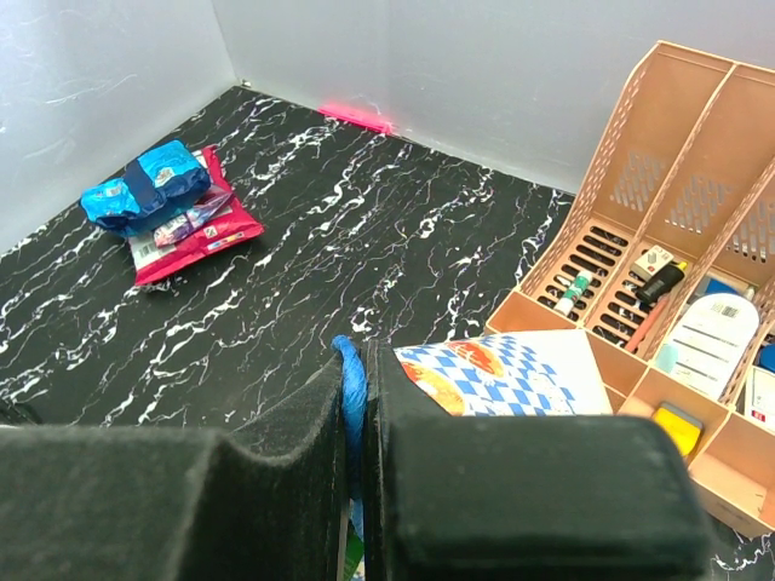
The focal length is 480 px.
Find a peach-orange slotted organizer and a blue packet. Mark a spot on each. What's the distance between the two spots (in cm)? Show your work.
Peach-orange slotted organizer: pixel (679, 196), depth ≈ 60.9 cm
Blue packet: pixel (165, 180), depth ≈ 65.6 cm
Difference across the image ≈ 68.6 cm
Depth difference = 65.6 − 60.9 = 4.7 cm
Total distance = √(difference across the image² + depth difference²) = √(68.6² + 4.7²) = 68.8 cm
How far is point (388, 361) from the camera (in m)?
0.12
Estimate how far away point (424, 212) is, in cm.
75.7
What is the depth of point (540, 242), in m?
0.71
